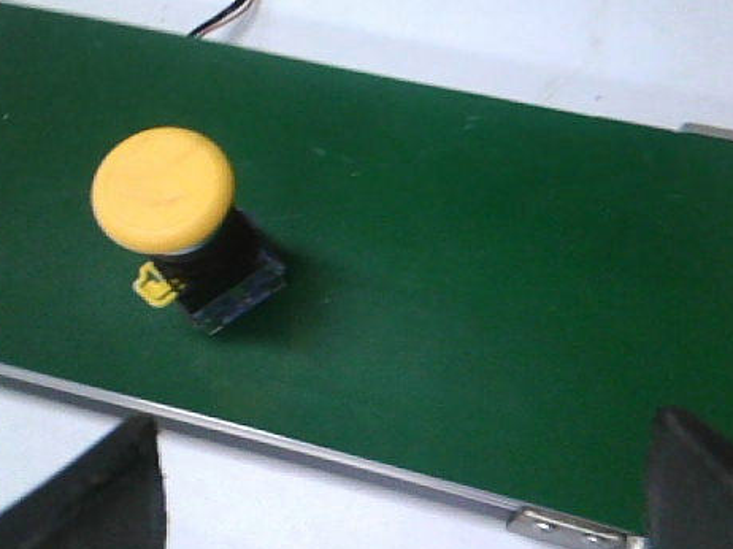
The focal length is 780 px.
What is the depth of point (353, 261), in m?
0.279
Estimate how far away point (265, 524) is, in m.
0.309
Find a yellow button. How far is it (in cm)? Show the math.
Pixel: (162, 191)
Opposite edges: (92, 191), (234, 191)
Size in the image = 234 - 92 = 142 px
True size ~ 3.7 cm
Depth = focal length * true size / size in the image = 780 * 3.7 / 142 = 20.3 cm
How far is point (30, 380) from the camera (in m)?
0.267
